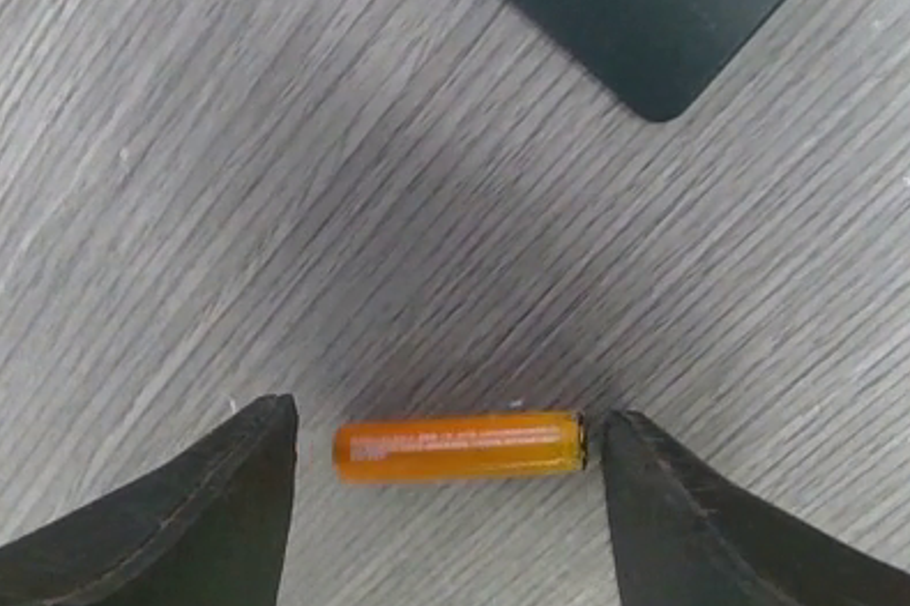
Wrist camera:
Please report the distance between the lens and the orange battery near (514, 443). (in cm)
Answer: 14.9 centimeters from the camera.
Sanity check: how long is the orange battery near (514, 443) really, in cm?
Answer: It comes to about 4.2 centimeters.
